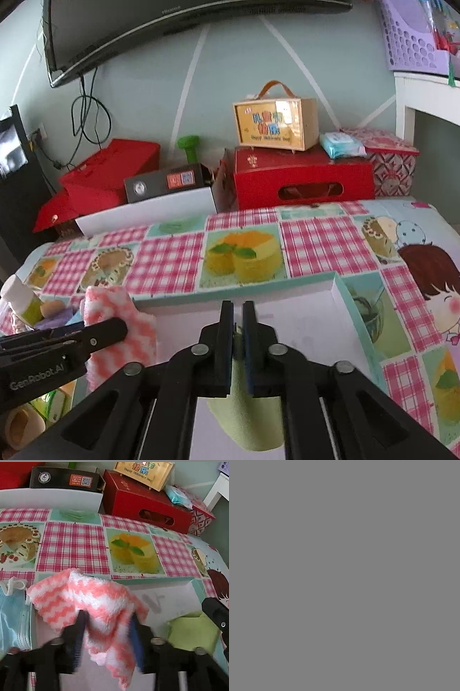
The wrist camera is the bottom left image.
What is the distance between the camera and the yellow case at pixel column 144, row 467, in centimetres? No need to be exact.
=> 42
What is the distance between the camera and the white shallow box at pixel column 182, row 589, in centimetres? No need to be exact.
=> 28
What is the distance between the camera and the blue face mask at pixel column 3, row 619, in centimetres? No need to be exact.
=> 13
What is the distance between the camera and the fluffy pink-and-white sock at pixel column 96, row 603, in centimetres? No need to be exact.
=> 12
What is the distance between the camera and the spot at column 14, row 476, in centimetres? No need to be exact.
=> 24
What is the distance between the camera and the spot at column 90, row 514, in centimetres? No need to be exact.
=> 32
